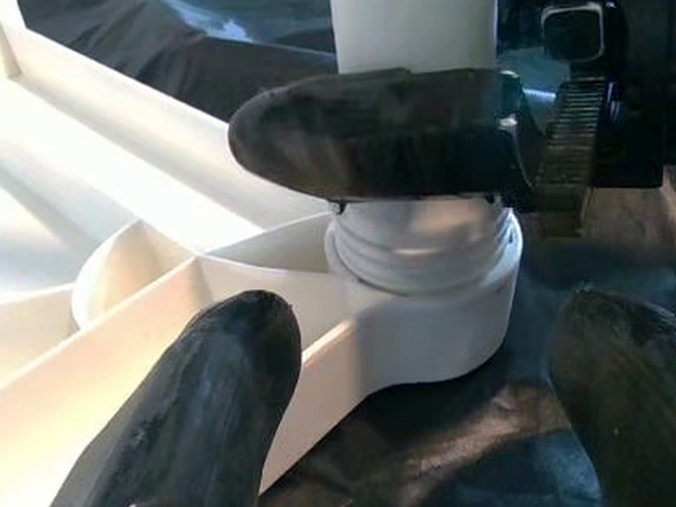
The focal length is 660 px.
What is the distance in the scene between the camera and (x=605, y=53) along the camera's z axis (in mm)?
112

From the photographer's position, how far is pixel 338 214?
0.483 feet

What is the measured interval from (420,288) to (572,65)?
0.054m

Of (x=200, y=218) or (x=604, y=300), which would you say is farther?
(x=200, y=218)

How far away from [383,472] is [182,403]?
0.294 ft

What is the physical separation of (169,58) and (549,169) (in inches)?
10.06

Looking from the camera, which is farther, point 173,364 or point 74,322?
point 74,322

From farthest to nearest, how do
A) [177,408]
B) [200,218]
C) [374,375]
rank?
[200,218] > [374,375] > [177,408]

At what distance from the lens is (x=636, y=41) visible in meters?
0.108

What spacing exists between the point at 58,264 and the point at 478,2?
15.6cm

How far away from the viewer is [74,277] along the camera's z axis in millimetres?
205

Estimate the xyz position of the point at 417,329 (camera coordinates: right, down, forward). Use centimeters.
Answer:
(1.8, 1.7, 14.7)

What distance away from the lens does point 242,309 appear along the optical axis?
3.61 inches

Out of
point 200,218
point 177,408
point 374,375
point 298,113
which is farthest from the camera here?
point 200,218

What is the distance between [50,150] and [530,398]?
0.643 ft

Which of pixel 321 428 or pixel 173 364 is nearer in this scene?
pixel 173 364

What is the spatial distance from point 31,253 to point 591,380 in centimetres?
19.1

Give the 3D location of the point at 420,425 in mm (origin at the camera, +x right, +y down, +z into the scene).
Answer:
(20, 41, 154)

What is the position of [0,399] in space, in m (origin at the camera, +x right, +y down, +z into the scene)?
(-0.062, 0.027, 0.122)

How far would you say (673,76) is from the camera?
0.353 ft

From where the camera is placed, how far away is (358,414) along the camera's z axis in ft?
0.522

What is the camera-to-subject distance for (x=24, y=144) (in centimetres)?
26.0

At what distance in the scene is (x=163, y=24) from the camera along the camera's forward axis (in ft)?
1.139
